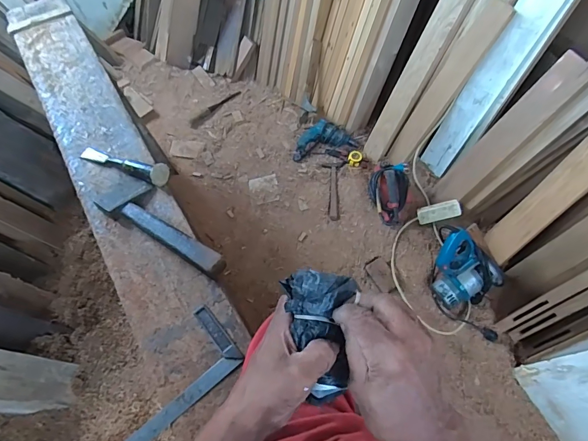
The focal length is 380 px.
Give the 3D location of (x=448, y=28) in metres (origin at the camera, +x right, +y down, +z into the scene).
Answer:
(0.527, -0.657, 1.274)

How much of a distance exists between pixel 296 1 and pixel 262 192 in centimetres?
81.2

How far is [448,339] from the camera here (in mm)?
1272

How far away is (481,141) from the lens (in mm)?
1394

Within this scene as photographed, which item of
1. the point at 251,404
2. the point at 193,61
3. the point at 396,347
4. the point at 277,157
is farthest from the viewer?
the point at 193,61

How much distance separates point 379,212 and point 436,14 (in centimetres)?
71.8

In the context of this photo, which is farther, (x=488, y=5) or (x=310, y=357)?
(x=488, y=5)

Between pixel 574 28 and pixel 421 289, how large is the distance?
1.033m

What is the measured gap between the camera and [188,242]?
0.777 metres

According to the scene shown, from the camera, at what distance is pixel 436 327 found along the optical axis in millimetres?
1282

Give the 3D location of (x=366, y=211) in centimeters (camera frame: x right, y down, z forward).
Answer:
(29.2, -3.7, 151.0)

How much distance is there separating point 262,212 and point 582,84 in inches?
46.17

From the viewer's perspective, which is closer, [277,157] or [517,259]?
[517,259]

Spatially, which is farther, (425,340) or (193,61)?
(193,61)

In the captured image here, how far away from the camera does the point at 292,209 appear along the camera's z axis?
158.0 cm

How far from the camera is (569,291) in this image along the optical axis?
40.87 inches

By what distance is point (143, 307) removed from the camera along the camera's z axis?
0.743 metres

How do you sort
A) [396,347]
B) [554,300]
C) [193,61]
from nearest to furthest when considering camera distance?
[396,347] < [554,300] < [193,61]

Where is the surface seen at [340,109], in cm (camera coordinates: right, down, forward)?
(20.9, -49.7, 170.0)

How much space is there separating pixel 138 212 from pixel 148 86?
4.344ft

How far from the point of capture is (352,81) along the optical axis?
5.238ft

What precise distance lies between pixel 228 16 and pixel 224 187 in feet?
2.874

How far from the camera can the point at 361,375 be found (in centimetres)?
32.4
